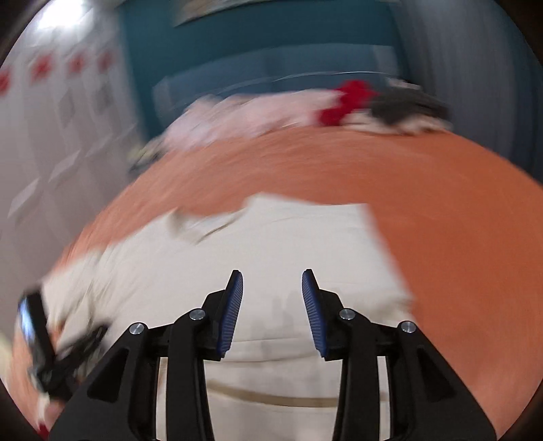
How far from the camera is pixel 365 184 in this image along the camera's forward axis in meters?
0.426

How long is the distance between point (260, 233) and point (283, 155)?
1.474 ft

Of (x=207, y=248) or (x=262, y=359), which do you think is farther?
(x=207, y=248)

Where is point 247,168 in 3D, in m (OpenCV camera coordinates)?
(-0.073, -0.164, 0.648)

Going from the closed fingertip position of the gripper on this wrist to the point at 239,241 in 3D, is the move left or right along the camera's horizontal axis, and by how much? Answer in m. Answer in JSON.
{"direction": "left", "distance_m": 0.049}

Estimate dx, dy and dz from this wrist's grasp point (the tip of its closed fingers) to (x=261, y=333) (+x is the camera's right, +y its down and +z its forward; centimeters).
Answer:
(-1.1, 7.4, 5.6)

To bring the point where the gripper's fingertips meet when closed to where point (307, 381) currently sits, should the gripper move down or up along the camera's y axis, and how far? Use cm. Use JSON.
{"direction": "down", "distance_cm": 9.7}

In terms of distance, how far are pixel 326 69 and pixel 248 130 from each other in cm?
88.3

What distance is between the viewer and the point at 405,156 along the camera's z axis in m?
0.525

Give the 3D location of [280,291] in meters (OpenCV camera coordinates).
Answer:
(0.010, 0.078, 0.223)

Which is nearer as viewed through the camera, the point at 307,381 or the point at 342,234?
the point at 307,381

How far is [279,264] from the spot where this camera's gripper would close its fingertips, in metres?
0.128

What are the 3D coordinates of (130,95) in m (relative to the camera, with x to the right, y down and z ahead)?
(-1.381, -1.234, 1.443)

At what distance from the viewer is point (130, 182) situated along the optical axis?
1.562 meters

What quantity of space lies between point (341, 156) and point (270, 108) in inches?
28.28

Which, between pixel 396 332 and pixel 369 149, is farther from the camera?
pixel 369 149

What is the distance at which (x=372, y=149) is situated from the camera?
0.607 meters

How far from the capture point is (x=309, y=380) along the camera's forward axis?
0.444ft

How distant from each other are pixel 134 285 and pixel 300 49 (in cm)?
176.7

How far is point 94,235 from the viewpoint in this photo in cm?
50.0

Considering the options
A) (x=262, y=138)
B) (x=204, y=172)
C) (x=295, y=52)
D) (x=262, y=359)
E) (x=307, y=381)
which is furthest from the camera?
(x=295, y=52)

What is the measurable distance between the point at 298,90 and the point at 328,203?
1.337 meters

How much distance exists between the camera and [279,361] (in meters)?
0.157

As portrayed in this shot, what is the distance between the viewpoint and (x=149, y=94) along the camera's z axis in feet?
4.718

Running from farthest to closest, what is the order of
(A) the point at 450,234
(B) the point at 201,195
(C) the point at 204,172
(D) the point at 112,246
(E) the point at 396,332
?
(C) the point at 204,172, (B) the point at 201,195, (D) the point at 112,246, (A) the point at 450,234, (E) the point at 396,332

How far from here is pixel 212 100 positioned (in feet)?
4.453

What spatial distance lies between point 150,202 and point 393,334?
0.702 m
